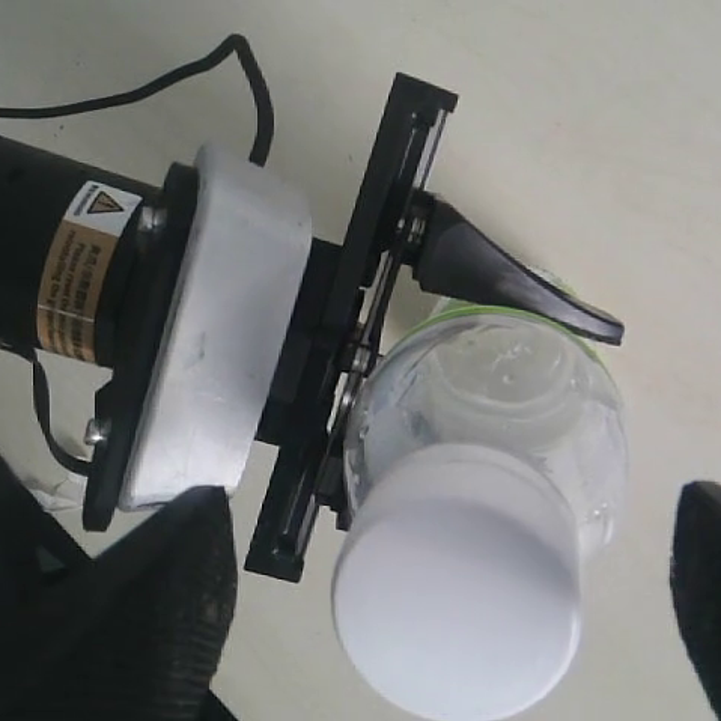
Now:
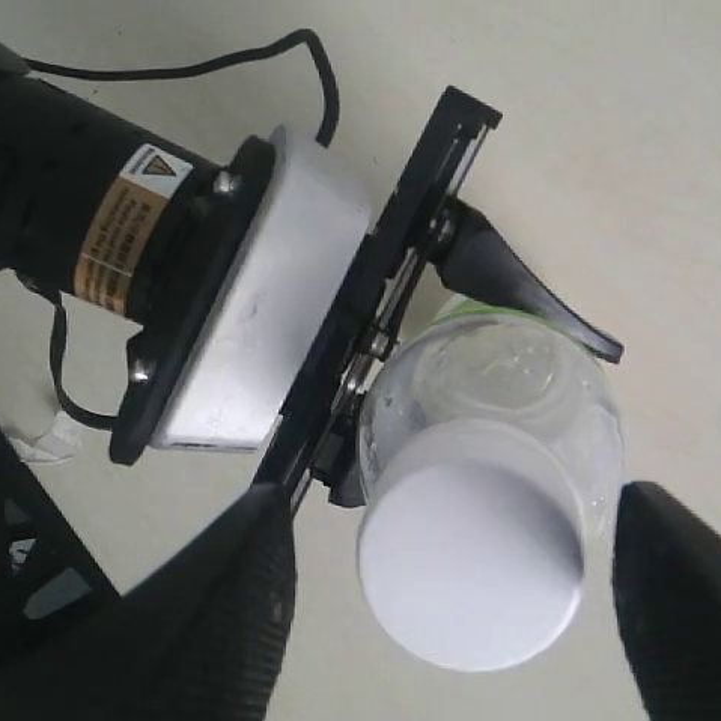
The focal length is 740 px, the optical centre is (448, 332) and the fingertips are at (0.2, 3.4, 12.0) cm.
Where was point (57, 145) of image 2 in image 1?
out of view
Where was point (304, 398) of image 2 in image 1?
[290, 427]
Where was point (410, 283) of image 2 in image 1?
[386, 290]
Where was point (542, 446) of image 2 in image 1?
[528, 467]
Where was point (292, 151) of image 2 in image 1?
[213, 175]
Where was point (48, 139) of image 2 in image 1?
out of view
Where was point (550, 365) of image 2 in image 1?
[549, 357]
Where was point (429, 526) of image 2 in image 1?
[406, 574]
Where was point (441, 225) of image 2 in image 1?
[410, 223]
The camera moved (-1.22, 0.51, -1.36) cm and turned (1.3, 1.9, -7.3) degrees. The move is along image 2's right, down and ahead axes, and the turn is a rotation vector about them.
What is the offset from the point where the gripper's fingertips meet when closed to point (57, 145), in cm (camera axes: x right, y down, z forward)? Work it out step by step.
Match in image 1: out of view, so can't triangulate
Depth by eye: about 21.0 cm
Right of the camera: about -10.9 cm
Down from the camera: about -5.2 cm
Offset = (right, down, depth) - fingertips = (-10.9, -5.2, 21.0) - (0.2, 3.4, 12.0) = (-11.1, -8.6, 9.0) cm
Between the fingers? no
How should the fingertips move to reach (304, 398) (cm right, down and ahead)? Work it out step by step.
Match in image 1: (290, 427)
Lens distortion: small
With the camera's turn undone = (290, 427) rotated by (-1.3, -1.9, 7.3) degrees = (252, 422)
Shift in x = 252 - 304 = -52 px
Pixels from centre = 252 - 448 = -196 px
Depth = (focal length * move right - pixels from centre * move ahead) / shift = (740 * (-1.22) - (-196) * (-1.36)) / (-52) = (-902.8 - 266.56) / (-52) = -1169.36 / (-52) = 22.5 cm
Right of the camera = (x - centre x) * depth / focal length = (304 - 448) * 22.5 / 740 = -4.4 cm
Down from the camera = (y - centre y) * depth / focal length = (398 - 332) * 22.5 / 740 = 2.0 cm
Offset = (right, down, depth) - fingertips = (-4.4, 2.0, 22.5) - (0.2, 3.4, 12.0) = (-4.6, -1.4, 10.5) cm
Between the fingers? no
